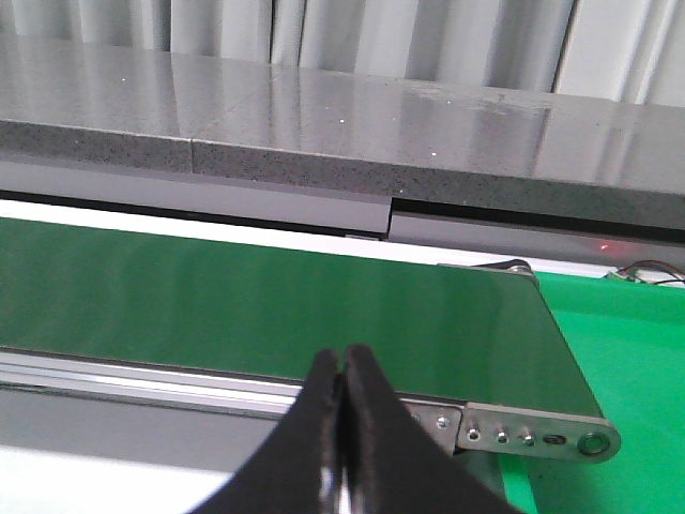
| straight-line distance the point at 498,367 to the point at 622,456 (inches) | 4.7 |
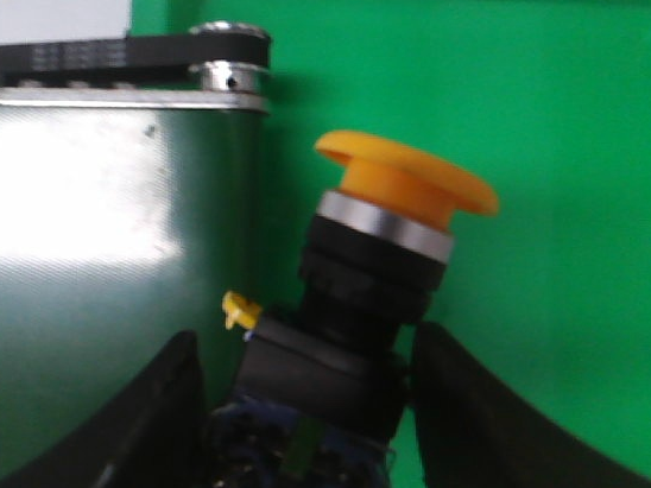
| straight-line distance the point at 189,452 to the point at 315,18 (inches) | 9.0 |
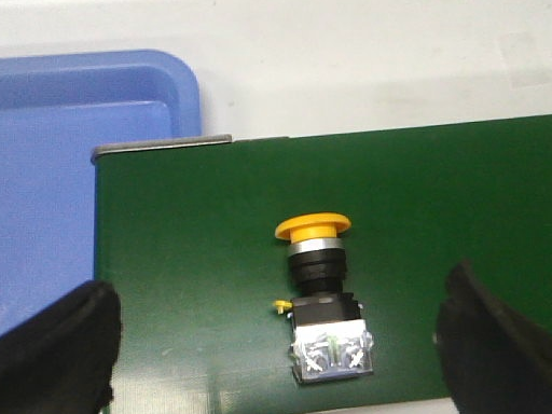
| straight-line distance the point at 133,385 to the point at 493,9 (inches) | 15.0 |
